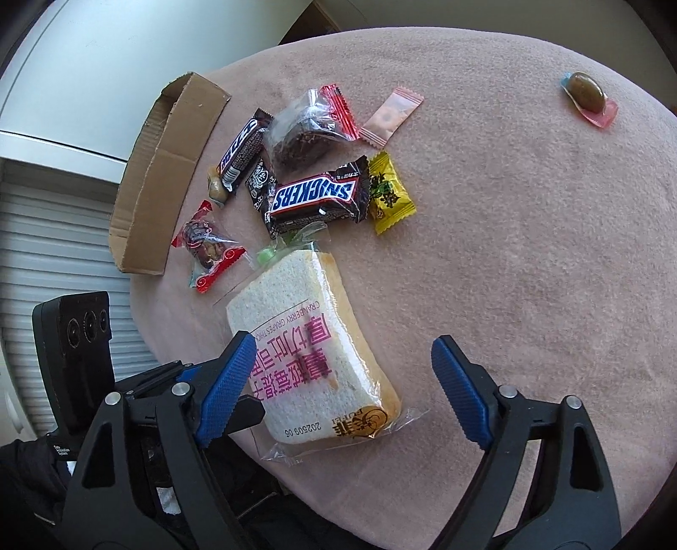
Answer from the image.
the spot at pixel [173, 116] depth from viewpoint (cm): 20.4
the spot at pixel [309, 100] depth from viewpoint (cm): 14.9
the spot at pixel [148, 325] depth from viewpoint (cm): 29.3
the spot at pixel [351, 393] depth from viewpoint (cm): 10.4
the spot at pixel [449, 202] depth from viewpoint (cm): 12.6
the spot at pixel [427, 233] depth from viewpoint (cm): 13.2
